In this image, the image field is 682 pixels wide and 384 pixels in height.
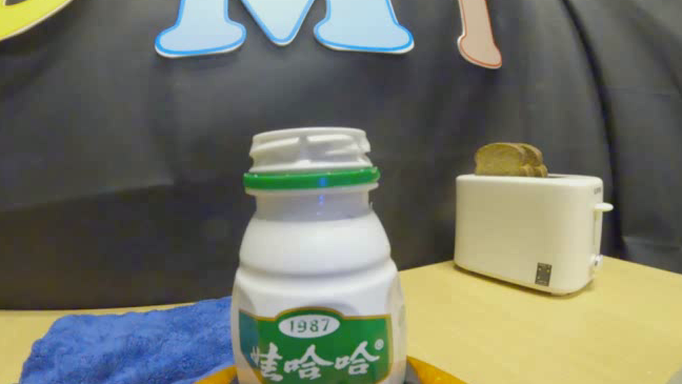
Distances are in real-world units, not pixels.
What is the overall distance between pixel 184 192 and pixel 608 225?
868 mm

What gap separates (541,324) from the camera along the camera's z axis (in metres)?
0.298

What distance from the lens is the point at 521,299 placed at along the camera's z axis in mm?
375

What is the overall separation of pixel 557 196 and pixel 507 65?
0.387 metres

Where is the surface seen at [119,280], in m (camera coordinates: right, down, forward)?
(-0.296, 0.129, 0.370)

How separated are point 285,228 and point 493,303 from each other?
383mm

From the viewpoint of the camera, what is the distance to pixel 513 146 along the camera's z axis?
434 mm

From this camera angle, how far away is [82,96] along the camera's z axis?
1.087 ft

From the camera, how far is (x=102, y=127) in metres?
0.346

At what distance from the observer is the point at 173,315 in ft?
1.003

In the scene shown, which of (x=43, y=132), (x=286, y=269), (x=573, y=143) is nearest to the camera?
(x=286, y=269)

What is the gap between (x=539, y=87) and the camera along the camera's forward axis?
0.632 m

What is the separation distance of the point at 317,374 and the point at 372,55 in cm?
47.5

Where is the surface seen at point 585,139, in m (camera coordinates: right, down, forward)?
(0.560, -0.150, 0.619)

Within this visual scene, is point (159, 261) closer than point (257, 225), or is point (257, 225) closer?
point (257, 225)

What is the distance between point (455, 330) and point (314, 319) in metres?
0.297

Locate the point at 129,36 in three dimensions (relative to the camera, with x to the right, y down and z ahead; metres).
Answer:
(-0.273, -0.244, 0.342)

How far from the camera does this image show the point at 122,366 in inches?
7.84

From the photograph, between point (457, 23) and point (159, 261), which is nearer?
point (159, 261)

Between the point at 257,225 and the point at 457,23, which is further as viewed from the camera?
the point at 457,23

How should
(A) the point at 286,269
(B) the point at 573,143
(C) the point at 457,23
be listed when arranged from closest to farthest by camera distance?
1. (A) the point at 286,269
2. (C) the point at 457,23
3. (B) the point at 573,143

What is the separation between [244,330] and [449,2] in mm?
669

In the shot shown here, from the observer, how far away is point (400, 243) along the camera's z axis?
522 mm
